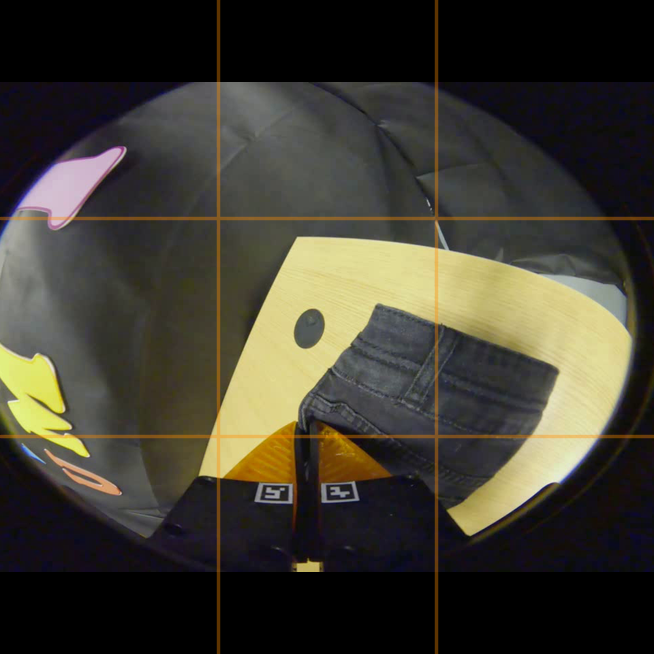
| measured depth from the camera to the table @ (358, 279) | 0.260 m |
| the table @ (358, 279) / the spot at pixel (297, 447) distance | 0.218 m |
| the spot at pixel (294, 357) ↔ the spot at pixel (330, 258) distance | 0.170 m |
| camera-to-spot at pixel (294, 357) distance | 0.294 m |
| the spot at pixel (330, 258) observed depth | 0.307 m |
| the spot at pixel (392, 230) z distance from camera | 0.465 m |
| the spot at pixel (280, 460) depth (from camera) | 0.084 m |
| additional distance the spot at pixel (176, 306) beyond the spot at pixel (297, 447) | 0.165 m |
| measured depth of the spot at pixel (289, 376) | 0.289 m |
